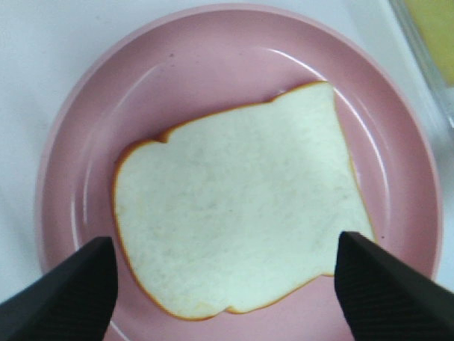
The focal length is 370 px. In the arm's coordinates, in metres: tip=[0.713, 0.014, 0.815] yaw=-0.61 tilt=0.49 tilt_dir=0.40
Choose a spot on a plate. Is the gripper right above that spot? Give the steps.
Plate: pixel (201, 61)
Where the gripper would land: (187, 233)
Gap right in the image ≈ 0.010 m
Gap up in the image ≈ 0.091 m
Image right, in the arm's axes = (cos(yaw), sin(yaw)) = (cos(-0.61), sin(-0.61)) = (0.820, -0.573)
Image up, in the arm's axes = (-sin(yaw), cos(yaw)) = (0.573, 0.820)
Move = gap right · image right + gap up · image up = 0.010 · (0.820, -0.573) + 0.091 · (0.573, 0.820) = (0.060, 0.069) m
Goal = tip + move = (0.713, 0.014) + (0.060, 0.069) = (0.773, 0.083) m
Distance to move = √(0.060² + 0.069²) = 0.091 m
Lined up (within 0.02 m)? 0.091 ≥ 0.02, so no
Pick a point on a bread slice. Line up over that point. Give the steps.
Bread slice: pixel (233, 209)
Where the gripper would land: (187, 233)
Gap right in the image ≈ 0.022 m
Gap up in the image ≈ 0.012 m
Image right, in the arm's axes = (cos(yaw), sin(yaw)) = (cos(-0.61), sin(-0.61)) = (0.820, -0.573)
Image up, in the arm's axes = (-sin(yaw), cos(yaw)) = (0.573, 0.820)
Move = gap right · image right + gap up · image up = 0.022 · (0.820, -0.573) + 0.012 · (0.573, 0.820) = (0.025, -0.003) m
Goal = tip + move = (0.713, 0.014) + (0.025, -0.003) = (0.738, 0.011) m
Distance to move = √(0.025² + (-0.003)²) = 0.025 m
Already lined up (within 0.02 m)? 0.025 ≥ 0.02, so no
